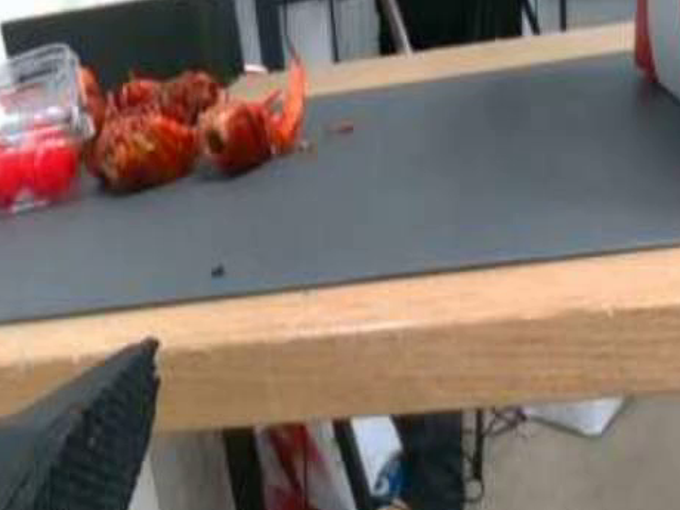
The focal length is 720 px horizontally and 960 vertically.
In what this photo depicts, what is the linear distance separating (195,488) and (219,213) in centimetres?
95.7

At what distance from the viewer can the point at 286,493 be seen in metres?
1.36

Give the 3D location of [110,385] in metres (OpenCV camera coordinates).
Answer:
(-0.034, 0.015, 0.107)

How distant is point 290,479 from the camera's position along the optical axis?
1.34 m

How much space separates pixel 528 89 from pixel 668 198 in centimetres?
25.4

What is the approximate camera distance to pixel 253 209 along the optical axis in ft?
1.06

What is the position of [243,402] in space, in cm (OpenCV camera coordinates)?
(-2.8, 3.3, 21.2)

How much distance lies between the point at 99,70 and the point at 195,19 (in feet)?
0.37

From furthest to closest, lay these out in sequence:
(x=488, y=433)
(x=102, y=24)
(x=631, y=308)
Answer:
(x=488, y=433)
(x=102, y=24)
(x=631, y=308)

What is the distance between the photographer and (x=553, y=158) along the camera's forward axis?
0.32 m

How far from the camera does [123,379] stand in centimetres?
11.1

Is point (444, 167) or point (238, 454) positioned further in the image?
point (238, 454)

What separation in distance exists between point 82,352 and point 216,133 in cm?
17.7

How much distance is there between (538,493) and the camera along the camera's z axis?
57.19 inches

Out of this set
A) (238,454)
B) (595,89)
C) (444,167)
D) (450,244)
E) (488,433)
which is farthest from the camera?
(488,433)

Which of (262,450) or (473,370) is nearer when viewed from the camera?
(473,370)

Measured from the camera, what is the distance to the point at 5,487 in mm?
86

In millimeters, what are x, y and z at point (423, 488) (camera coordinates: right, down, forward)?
(166, 350, 1395)

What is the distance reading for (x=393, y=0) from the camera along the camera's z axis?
2605mm

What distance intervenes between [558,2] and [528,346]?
2519mm

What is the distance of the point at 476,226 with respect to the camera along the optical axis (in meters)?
0.25

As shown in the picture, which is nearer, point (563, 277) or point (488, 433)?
point (563, 277)
